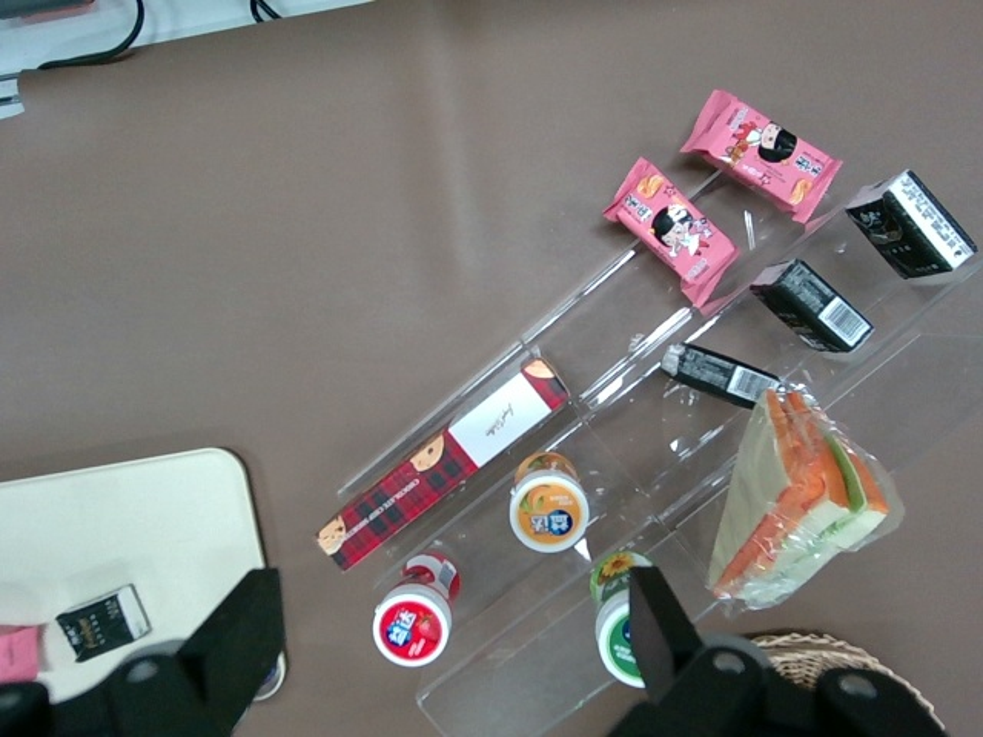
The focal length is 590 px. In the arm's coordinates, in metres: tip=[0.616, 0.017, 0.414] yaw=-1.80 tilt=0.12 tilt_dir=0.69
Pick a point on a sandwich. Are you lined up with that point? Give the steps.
Sandwich: pixel (799, 499)
Going straight down, the gripper lands at: (527, 415)
Gap right in the picture ≈ 0.156 m
Gap up in the picture ≈ -0.030 m
Picture right, in the arm's axes = (cos(yaw), sin(yaw)) = (cos(-1.80), sin(-1.80)) = (-0.227, -0.974)
Picture up, in the arm's axes = (-sin(yaw), cos(yaw)) = (0.974, -0.227)
Move = gap right * picture right + gap up * picture up = 0.156 * (-0.227, -0.974) + (-0.030) * (0.974, -0.227) = (-0.065, -0.145) m
Target = tip + move = (0.616, 0.017) + (-0.065, -0.145) = (0.551, -0.128) m
Length of the move = sqrt((-0.065)^2 + (-0.145)^2) = 0.159 m
Lined up (within 0.02 m)? 0.159 >= 0.02, so no
